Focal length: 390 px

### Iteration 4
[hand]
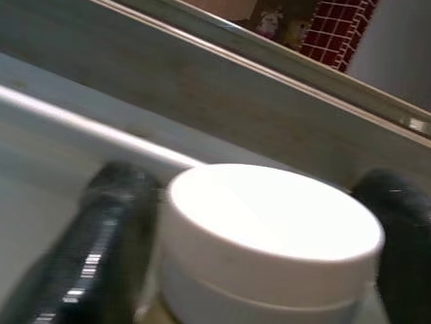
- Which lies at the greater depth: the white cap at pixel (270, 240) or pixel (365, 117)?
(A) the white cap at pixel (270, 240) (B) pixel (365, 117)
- B
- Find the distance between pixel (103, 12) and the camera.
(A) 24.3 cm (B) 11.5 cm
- B
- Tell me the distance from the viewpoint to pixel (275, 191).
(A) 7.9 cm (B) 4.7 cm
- A

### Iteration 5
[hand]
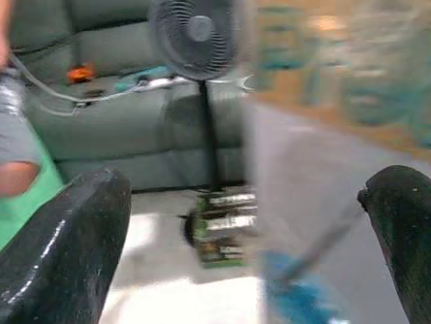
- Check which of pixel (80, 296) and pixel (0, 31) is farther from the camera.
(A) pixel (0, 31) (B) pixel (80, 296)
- A
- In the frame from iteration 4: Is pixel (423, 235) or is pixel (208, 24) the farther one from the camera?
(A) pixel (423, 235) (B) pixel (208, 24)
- B
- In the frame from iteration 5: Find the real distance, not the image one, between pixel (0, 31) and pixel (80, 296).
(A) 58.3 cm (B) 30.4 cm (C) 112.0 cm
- C
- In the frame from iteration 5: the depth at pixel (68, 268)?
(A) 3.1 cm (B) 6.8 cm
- B
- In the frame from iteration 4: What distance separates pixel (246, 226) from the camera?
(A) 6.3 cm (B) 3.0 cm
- A
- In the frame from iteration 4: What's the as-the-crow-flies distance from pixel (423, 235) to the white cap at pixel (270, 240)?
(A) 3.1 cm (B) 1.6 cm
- A
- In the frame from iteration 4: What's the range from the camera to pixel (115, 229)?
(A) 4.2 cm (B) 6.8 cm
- B
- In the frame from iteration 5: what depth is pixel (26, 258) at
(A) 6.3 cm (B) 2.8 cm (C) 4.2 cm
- A
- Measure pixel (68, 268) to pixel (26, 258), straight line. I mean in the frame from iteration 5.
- 0.7 cm.
